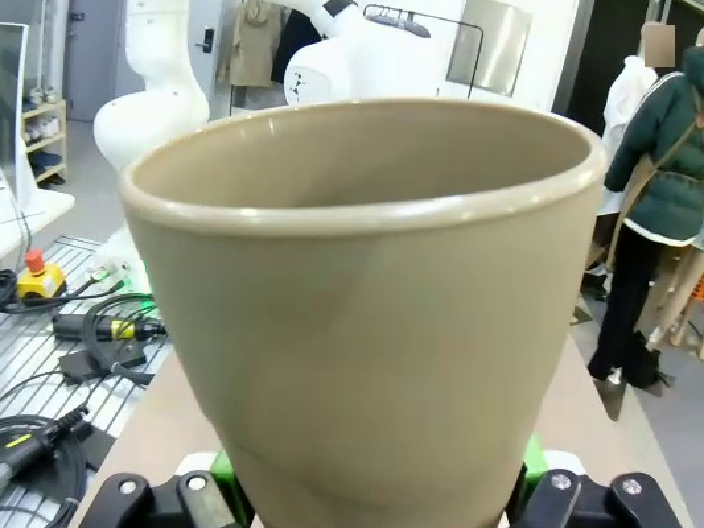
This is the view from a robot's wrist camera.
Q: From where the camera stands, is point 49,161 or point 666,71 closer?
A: Point 666,71.
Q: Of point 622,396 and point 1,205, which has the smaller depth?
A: Point 1,205.
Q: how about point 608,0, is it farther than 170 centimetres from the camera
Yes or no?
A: Yes.
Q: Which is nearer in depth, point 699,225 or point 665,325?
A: Point 699,225.
